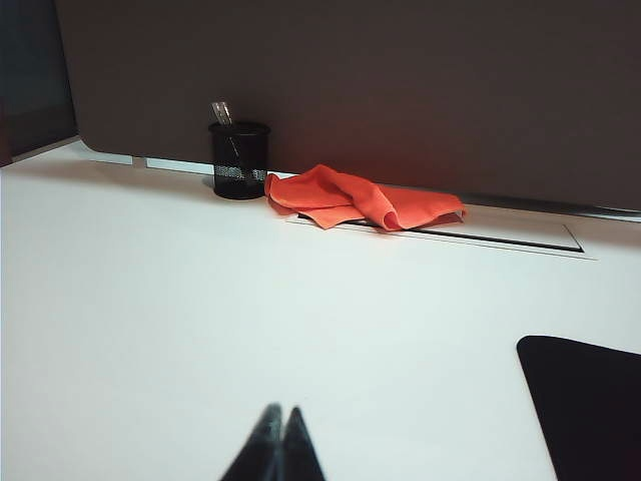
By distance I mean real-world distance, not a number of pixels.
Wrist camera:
Between the point at [95, 117] and the point at [260, 165], what's the distance?
Around 12.1 inches.

Can you estimate how far the point at [277, 370] is from the point at [215, 194]?
Around 16.1 inches.

What depth would a depth sensor at the camera report for the point at [260, 165]?
Around 27.1 inches.

